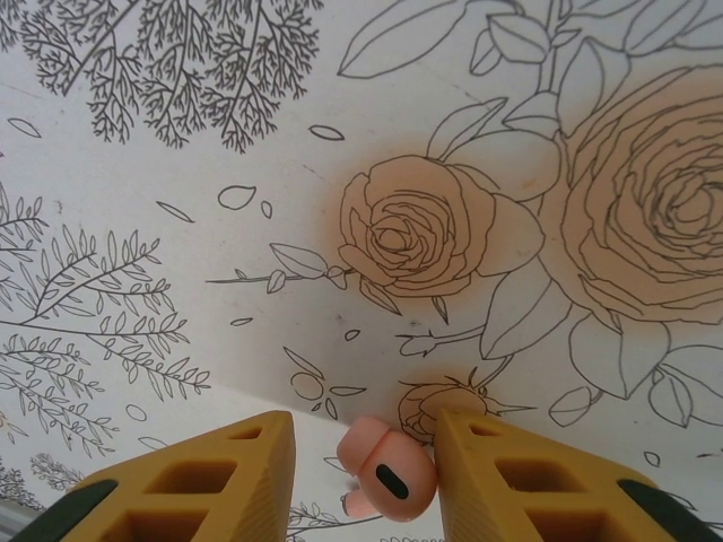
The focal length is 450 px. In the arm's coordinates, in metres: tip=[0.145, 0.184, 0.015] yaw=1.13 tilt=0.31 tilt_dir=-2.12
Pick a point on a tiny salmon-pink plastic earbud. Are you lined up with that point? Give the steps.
Tiny salmon-pink plastic earbud: at (392, 468)
Where the gripper would land: (365, 432)
Gap right in the image ≈ 0.008 m
Gap up in the image ≈ -0.004 m
Image right, in the arm's axes = (cos(yaw), sin(yaw)) = (cos(1.13), sin(1.13)) = (0.427, 0.904)
Image up, in the arm's axes = (-sin(yaw), cos(yaw)) = (-0.904, 0.427)
Move = gap right × image right + gap up × image up = 0.008 × (0.427, 0.904) + (-0.004) × (-0.904, 0.427) = (0.007, 0.006) m
New position = tip + move = (0.145, 0.184) + (0.007, 0.006) = (0.152, 0.190) m
Length of the move = √(0.007² + 0.006²) = 0.009 m
Lined up (within 0.02 m)? 0.009 < 0.02, so yes
